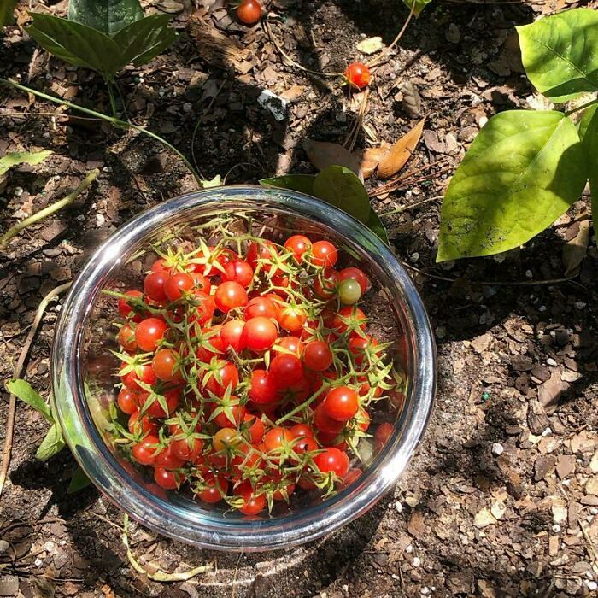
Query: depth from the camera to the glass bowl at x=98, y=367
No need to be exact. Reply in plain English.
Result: The glass bowl at x=98, y=367 sits about 45 cm away.
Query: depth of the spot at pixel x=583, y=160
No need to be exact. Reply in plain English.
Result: The spot at pixel x=583, y=160 sits about 43 cm away.
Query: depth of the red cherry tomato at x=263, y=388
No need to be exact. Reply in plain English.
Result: The red cherry tomato at x=263, y=388 sits about 40 cm away.
